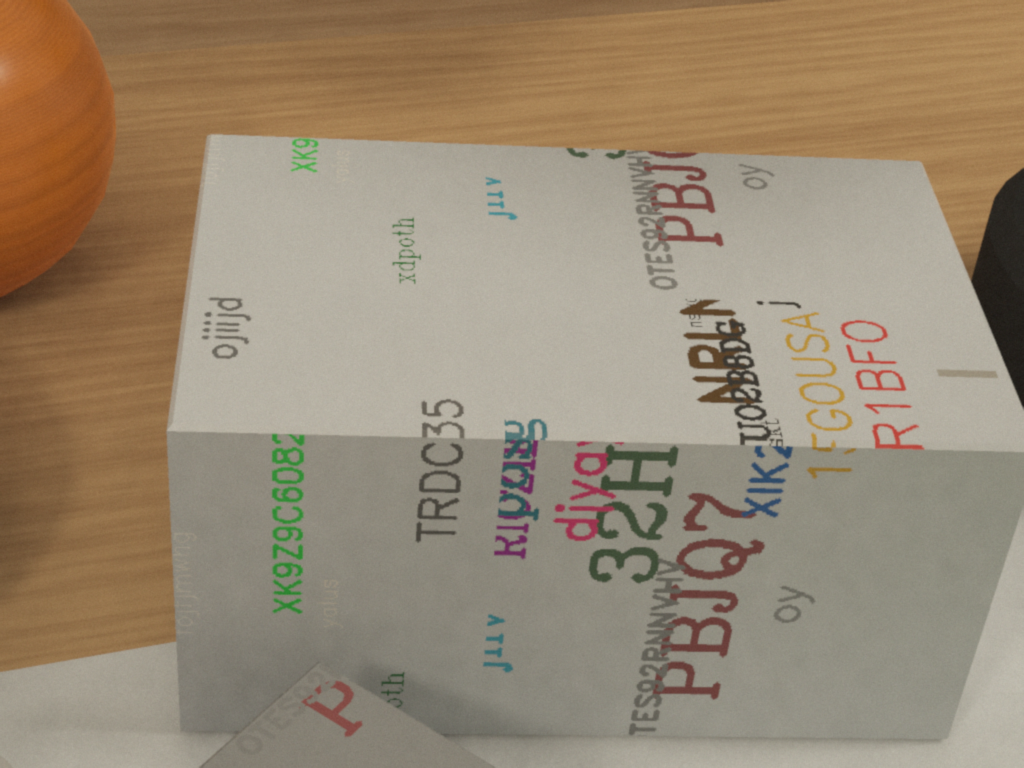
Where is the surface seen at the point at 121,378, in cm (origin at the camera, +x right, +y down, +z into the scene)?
(-7.7, -0.1, 38.1)

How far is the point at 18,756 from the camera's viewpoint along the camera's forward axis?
0.30 metres

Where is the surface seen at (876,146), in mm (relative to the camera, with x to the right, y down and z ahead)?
(90, -59, 474)

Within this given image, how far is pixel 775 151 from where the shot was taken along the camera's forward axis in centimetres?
46.8

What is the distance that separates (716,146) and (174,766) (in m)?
0.23

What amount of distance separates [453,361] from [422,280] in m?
0.02

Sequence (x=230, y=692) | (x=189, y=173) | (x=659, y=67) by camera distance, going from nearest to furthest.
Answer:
(x=230, y=692) → (x=189, y=173) → (x=659, y=67)

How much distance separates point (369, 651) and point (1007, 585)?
0.12 meters

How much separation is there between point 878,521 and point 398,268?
0.275 feet

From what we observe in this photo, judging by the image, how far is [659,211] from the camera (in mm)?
322

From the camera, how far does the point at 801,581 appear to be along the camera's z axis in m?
0.29

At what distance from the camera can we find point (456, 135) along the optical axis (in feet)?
1.52

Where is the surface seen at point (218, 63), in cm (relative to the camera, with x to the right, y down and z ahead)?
(-7.4, -8.0, 48.1)

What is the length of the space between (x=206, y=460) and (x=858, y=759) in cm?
12.0

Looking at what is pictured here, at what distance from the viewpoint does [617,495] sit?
0.923 ft

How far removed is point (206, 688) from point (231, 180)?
84mm

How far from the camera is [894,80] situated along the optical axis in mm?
501

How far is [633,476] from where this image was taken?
0.916 ft

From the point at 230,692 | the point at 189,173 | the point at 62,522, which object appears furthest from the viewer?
the point at 189,173

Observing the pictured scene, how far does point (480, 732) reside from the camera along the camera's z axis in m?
0.31

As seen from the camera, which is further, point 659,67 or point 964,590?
point 659,67

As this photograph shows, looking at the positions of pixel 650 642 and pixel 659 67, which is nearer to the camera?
pixel 650 642
